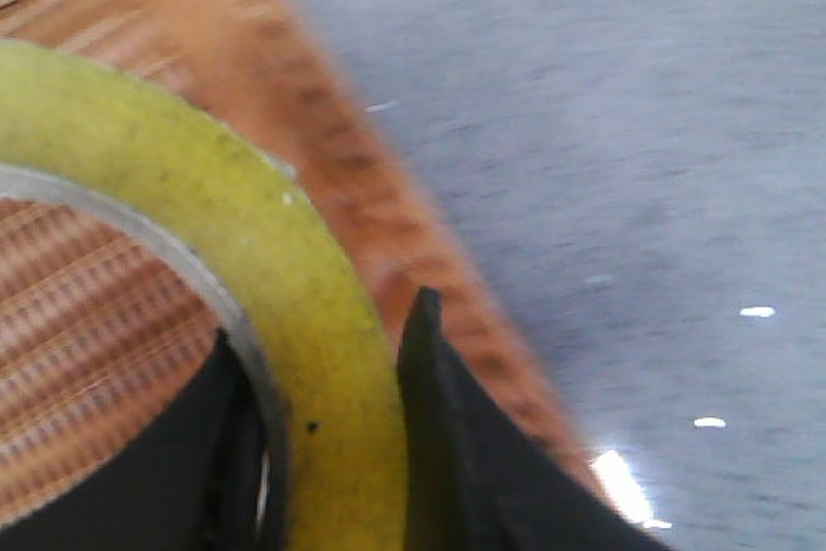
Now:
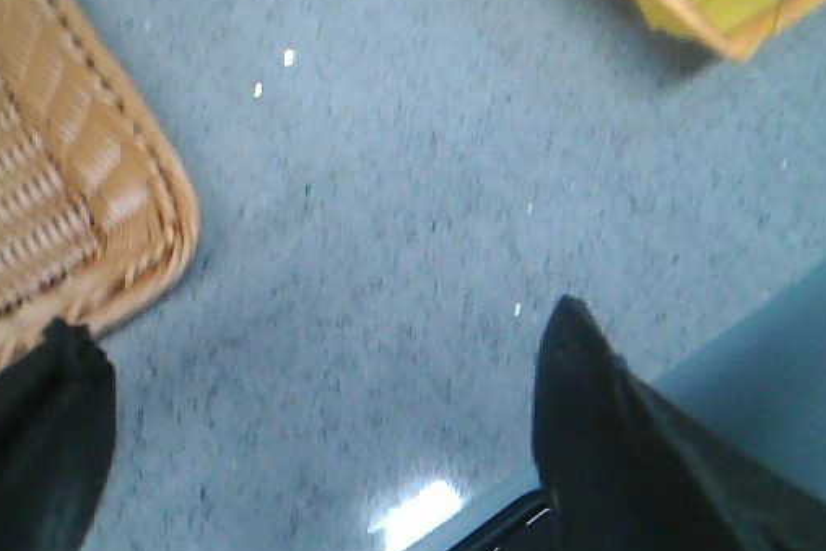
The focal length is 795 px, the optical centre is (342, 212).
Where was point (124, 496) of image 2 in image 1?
out of view
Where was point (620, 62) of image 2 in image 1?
out of view
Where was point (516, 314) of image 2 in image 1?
out of view
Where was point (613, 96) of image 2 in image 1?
out of view
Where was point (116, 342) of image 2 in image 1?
out of view
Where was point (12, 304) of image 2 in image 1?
out of view
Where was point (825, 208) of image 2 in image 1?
out of view
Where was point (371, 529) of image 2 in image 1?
out of view
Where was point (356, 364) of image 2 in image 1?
out of view
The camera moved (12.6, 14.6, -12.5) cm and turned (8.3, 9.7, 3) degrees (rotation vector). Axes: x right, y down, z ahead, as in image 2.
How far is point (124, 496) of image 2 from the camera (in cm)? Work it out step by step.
Match in image 1: out of view, so can't triangulate
Estimated depth ~ 32.7 cm
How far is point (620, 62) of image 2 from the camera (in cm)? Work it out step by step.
Match in image 1: out of view, so can't triangulate
Estimated depth ~ 41.2 cm
